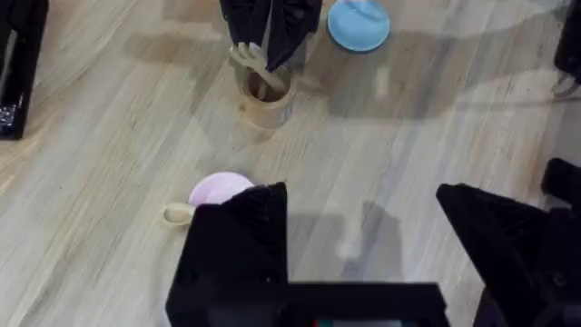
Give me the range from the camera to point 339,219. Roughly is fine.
Seen from the camera, point 339,219 lies at a depth of 15 in.

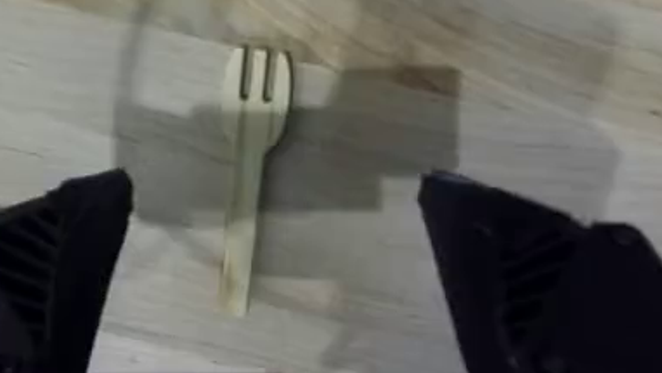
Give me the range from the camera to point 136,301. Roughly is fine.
Seen from the camera, point 136,301 lies at a depth of 11 in.

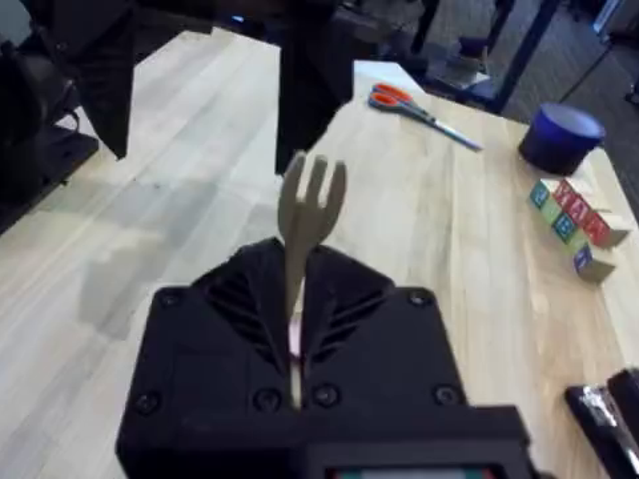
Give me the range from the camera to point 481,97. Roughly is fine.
Seen from the camera, point 481,97 lies at a depth of 91 in.

